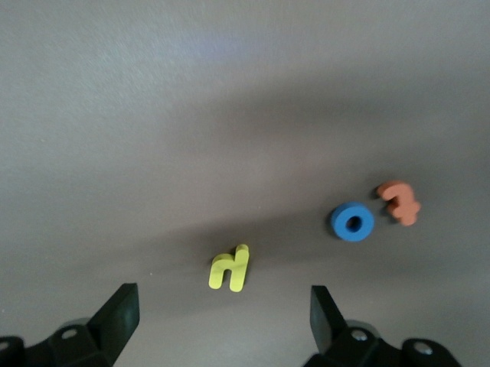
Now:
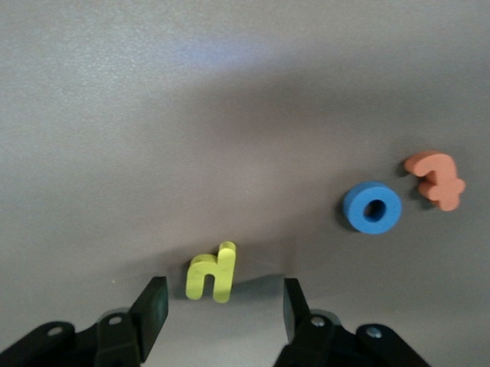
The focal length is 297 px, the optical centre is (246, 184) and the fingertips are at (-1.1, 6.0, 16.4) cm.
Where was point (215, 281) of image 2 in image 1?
[231, 274]
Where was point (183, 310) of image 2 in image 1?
[204, 295]
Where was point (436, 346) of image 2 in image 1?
[404, 320]
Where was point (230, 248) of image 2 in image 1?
[244, 249]
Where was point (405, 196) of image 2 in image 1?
[376, 214]
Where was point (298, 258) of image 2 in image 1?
[296, 257]
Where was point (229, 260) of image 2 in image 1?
[244, 258]
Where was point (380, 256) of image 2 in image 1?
[358, 258]
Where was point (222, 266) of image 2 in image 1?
[238, 263]
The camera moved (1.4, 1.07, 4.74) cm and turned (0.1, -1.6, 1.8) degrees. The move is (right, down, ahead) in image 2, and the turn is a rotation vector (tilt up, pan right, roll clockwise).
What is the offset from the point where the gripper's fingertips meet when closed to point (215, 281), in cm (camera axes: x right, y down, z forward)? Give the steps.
Match in image 1: (231, 274)
Lens distortion: small
Without the rotation = (231, 274) rotated by (-0.1, 1.6, -1.8) degrees = (242, 275)
Shift in x = 242 - 215 = 27 px
Pixels from centre = 242 - 246 = -4 px
Depth = (focal length · move right - pixels from centre · move ahead) / shift = (297 · 1.4 - (-4) · 4.74) / 27 = (415.8 - (-18.96)) / 27 = 434.76 / 27 = 16.1 cm
Right of the camera = (x - centre x) · depth / focal length = (215 - 246) · 16.1 / 297 = -1.7 cm
Down from the camera = (y - centre y) · depth / focal length = (281 - 184) · 16.1 / 297 = 5.3 cm
From the fingertips = (right, down, depth) - fingertips = (-1.7, 5.3, 16.1) - (-1.1, 6.0, 16.4) = (-0.6, -0.7, -0.3) cm
If I closed now, would that point be between the fingertips? yes
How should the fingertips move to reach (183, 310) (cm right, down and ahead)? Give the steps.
Match in image 1: (204, 295)
Lens distortion: small
Without the rotation = (204, 295) rotated by (-0.1, 1.6, -1.8) degrees = (216, 296)
Shift in x = 216 - 183 = 33 px
Pixels from centre = 216 - 246 = -30 px
Depth = (focal length · move right - pixels from centre · move ahead) / shift = (297 · 1.4 - (-30) · 4.74) / 33 = (415.8 - (-142.2)) / 33 = 558 / 33 = 16.9 cm
Right of the camera = (x - centre x) · depth / focal length = (183 - 246) · 16.9 / 297 = -3.6 cm
Down from the camera = (y - centre y) · depth / focal length = (310 - 184) · 16.9 / 297 = 7.2 cm
From the fingertips = (right, down, depth) - fingertips = (-3.6, 7.2, 16.9) - (-1.1, 6.0, 16.4) = (-2.5, 1.2, 0.5) cm
If I closed now, would that point be between the fingertips? maybe
